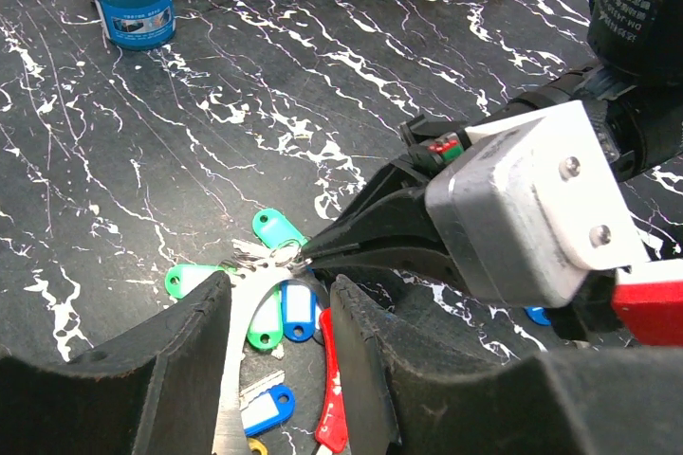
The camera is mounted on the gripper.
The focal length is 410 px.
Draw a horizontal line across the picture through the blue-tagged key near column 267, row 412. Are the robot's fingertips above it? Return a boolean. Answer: True.
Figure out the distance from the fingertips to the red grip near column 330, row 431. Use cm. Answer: About 12.1 cm straight-line.
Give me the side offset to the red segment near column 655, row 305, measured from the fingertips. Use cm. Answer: Estimate: 8.9 cm to the right.
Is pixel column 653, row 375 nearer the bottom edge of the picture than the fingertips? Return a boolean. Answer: True.
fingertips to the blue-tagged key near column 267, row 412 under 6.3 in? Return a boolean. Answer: true
